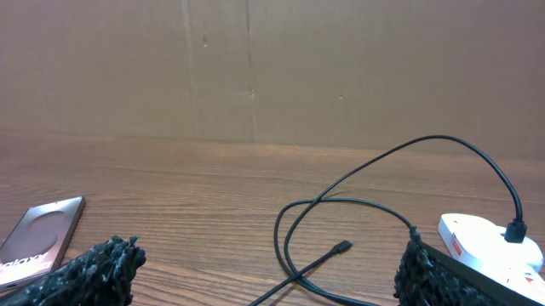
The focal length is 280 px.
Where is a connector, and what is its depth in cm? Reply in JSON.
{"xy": [515, 232], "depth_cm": 26.3}
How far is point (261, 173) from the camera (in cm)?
52.3
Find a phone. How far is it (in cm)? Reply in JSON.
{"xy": [35, 246], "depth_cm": 35.1}
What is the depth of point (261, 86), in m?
0.606
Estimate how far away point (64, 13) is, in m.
0.629
